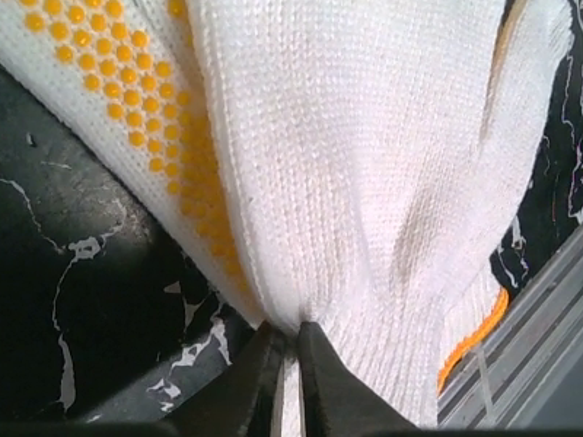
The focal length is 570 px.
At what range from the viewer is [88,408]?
134 mm

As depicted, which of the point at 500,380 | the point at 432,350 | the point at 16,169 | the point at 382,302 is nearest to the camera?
the point at 16,169

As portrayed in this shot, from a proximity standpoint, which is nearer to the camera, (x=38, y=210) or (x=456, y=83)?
(x=38, y=210)

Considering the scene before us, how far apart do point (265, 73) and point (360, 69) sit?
0.109 feet

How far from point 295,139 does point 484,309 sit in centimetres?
13.1

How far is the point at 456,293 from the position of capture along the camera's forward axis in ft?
0.654

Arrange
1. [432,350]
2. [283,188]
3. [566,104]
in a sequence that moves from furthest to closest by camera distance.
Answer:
[566,104] > [432,350] > [283,188]

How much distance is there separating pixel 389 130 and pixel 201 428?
4.27 inches

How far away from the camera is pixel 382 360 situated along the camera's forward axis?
173mm

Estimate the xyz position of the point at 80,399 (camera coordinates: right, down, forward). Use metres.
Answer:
(-0.050, 0.043, 0.132)

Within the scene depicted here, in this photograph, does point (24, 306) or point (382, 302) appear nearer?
point (24, 306)

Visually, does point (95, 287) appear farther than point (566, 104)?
No

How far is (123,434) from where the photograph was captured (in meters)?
0.033

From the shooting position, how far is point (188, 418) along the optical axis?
0.264 ft

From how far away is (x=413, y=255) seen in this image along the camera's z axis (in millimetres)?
175

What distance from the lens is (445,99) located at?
17.5 centimetres

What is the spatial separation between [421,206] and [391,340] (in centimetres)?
4.2

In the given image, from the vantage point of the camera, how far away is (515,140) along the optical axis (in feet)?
0.651

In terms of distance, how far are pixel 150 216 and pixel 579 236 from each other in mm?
249

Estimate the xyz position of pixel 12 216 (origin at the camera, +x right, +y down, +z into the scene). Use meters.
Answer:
(-0.055, 0.000, 0.113)

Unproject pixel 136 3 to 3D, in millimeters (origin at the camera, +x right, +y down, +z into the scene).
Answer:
(-31, -42, 116)

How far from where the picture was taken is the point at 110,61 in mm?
114

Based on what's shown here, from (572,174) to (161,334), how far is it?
0.218 meters
